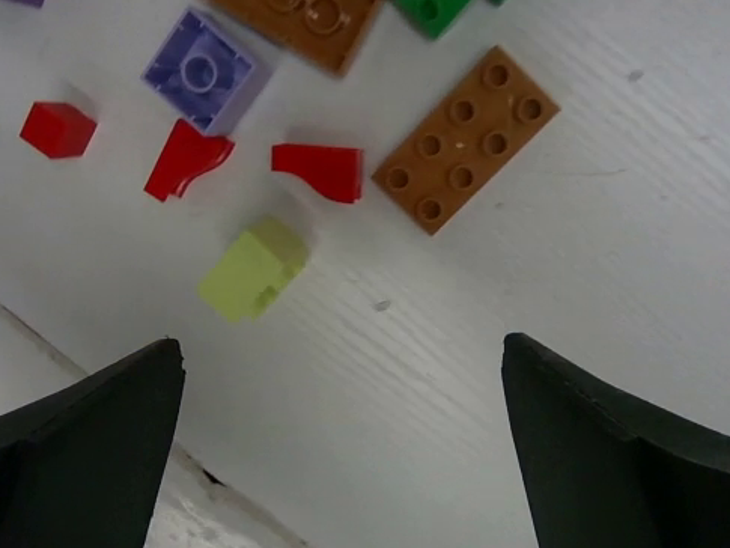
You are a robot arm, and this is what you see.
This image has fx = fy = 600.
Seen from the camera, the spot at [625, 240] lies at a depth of 218 mm.
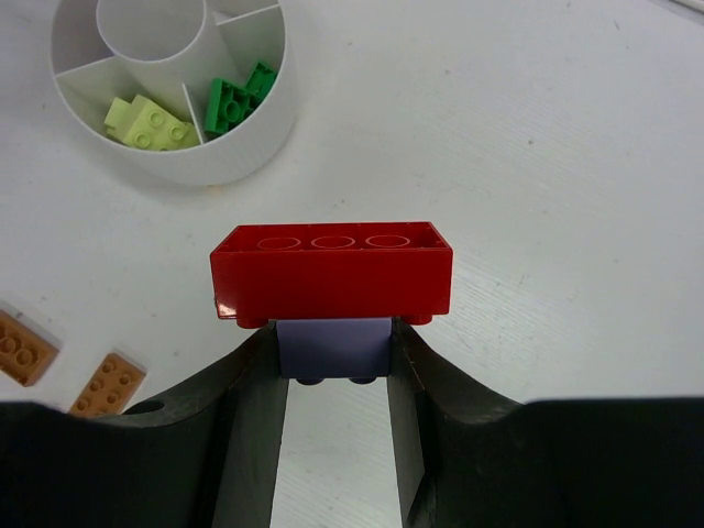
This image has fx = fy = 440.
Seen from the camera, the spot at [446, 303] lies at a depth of 120 mm.
